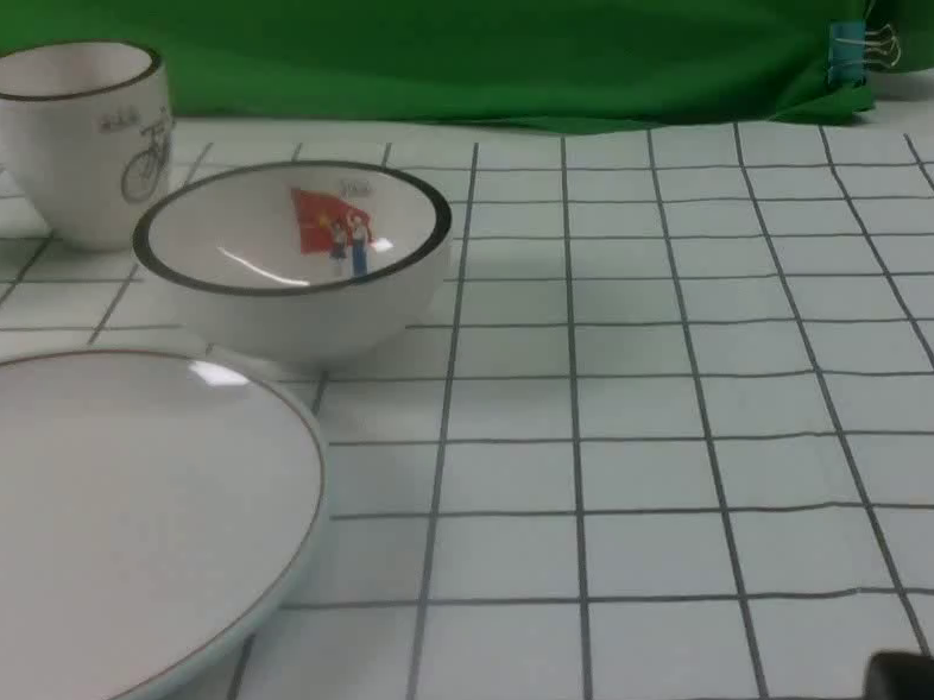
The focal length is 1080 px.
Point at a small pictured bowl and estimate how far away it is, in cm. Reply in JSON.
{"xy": [296, 262], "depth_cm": 45.0}
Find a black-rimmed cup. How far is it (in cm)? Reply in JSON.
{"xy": [76, 143], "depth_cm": 46.3}
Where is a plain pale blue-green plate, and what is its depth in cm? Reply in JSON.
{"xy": [60, 536], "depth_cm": 34.0}
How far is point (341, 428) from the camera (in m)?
0.401
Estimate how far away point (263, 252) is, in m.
0.446
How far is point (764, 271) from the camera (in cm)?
51.0
